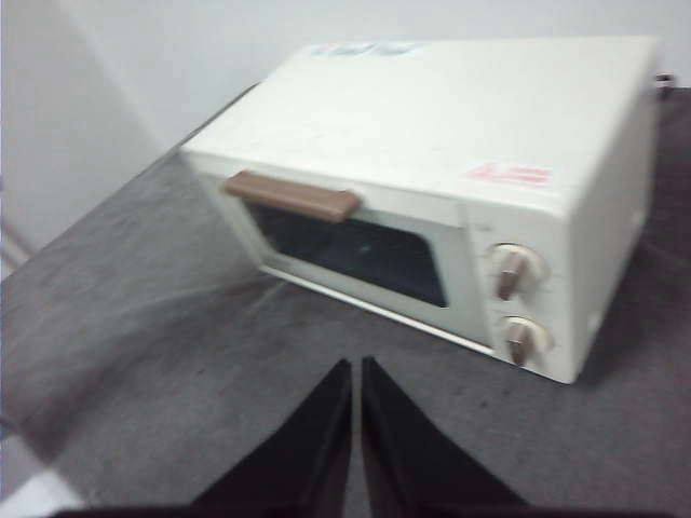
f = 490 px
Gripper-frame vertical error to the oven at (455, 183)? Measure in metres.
Up 0.005 meters
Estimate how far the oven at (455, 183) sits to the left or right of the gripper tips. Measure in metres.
Right 0.063 meters
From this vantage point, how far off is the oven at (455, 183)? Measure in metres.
0.306 meters
